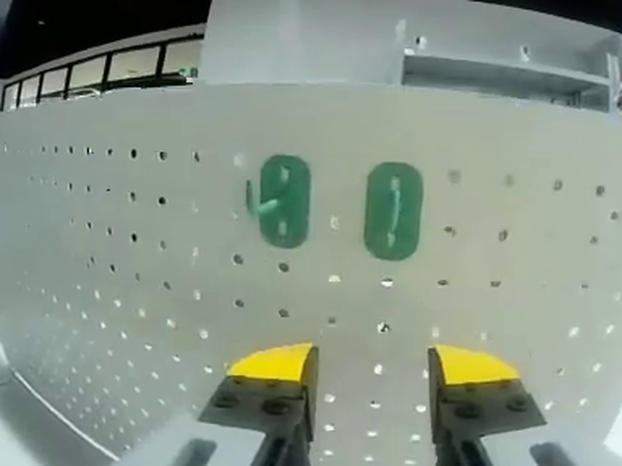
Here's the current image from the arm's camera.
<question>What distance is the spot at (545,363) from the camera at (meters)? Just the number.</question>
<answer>0.144</answer>
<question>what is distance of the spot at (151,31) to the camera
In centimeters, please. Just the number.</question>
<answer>320.1</answer>
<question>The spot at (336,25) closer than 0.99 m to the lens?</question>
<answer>no</answer>
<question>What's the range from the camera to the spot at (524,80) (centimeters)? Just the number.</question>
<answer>183.1</answer>
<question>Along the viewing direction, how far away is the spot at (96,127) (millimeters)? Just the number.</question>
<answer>194</answer>
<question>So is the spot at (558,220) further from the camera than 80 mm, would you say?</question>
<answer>yes</answer>
